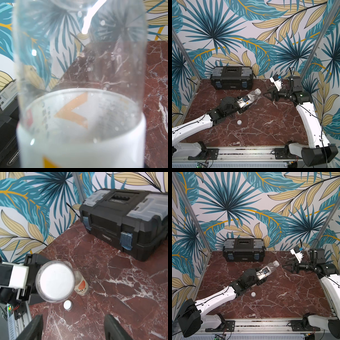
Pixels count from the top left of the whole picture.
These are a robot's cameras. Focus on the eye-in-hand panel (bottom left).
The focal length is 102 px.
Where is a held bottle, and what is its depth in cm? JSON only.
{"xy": [54, 300], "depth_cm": 11.3}
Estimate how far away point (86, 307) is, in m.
0.436
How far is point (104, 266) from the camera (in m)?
0.506
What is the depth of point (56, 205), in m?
0.760
